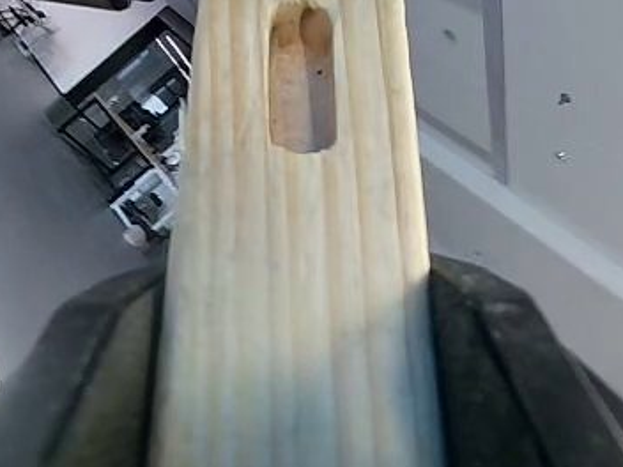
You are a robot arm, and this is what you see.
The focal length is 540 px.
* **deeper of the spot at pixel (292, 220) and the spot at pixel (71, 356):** spot at pixel (292, 220)
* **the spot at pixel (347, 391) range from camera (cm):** 8
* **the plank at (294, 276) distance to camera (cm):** 8
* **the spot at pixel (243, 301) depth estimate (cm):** 8
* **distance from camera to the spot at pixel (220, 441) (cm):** 8
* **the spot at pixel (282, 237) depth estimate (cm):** 9
